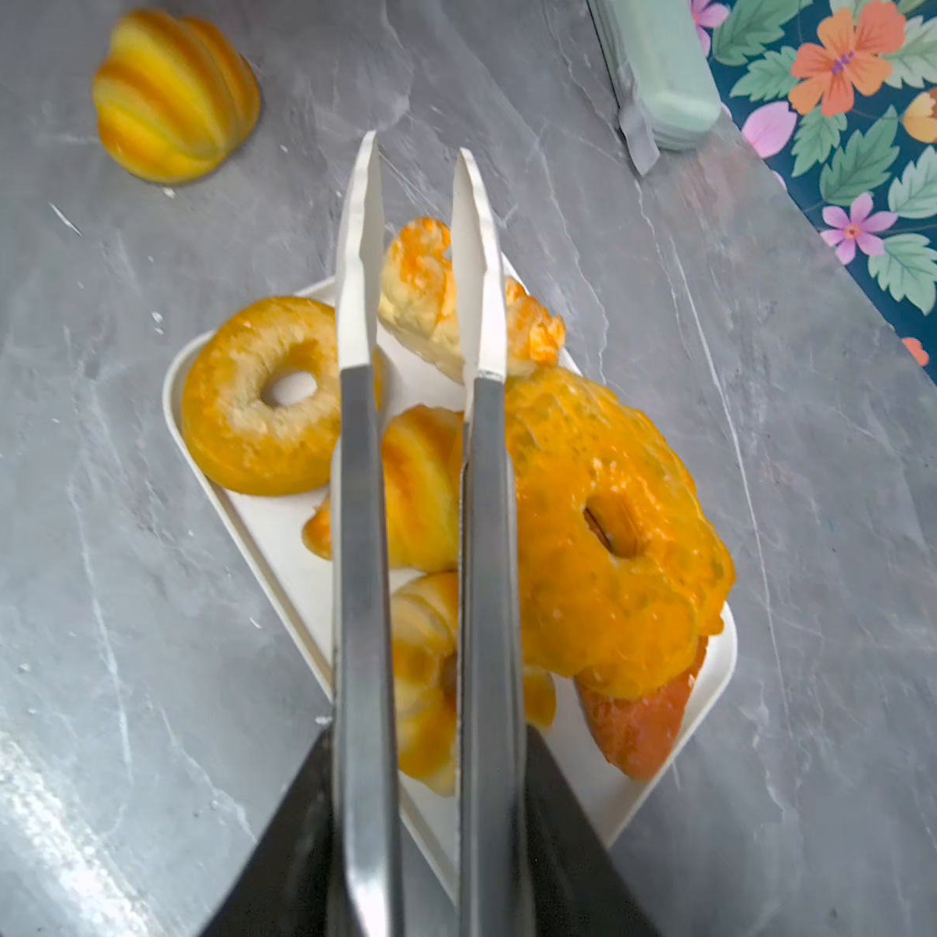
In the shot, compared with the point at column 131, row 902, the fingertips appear higher.
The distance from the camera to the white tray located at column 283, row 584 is 24.8 cm.
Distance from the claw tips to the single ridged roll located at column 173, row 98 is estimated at 29.7 cm.
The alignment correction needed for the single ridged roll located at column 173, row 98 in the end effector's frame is 12.1 cm left and 11.7 cm up.
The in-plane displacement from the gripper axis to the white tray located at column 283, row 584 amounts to 6.4 cm left and 7.6 cm down.
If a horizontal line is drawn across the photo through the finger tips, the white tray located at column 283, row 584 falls above it.
